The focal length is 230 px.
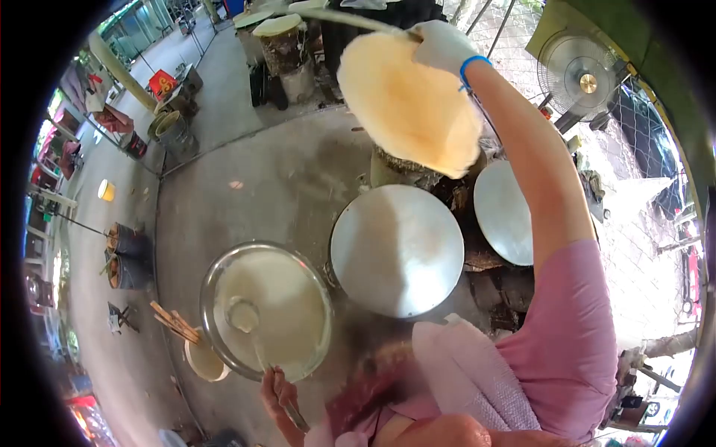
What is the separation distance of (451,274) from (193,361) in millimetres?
1242

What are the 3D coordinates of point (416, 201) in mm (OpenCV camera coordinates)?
(126, -110, 685)

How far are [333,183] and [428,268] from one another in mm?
1071

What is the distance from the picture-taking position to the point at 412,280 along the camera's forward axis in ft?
2.088

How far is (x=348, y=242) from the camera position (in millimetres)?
649

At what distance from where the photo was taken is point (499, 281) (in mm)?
1128

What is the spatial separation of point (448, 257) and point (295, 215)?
43.30 inches

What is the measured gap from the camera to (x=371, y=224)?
65.7 centimetres

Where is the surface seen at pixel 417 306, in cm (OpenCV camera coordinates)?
(11.9, 19.4, 62.4)

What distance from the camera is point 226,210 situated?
1474 mm

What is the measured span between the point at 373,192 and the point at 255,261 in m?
0.471

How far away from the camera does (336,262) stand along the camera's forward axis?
0.636 meters

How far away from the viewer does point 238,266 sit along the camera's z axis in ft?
2.410

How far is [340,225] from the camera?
66.0 centimetres

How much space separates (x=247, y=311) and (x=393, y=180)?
745 millimetres

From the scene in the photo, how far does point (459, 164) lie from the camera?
44.4cm

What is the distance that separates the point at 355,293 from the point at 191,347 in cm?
91.1

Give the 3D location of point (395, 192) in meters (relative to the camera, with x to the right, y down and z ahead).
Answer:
(0.062, -0.136, 0.683)
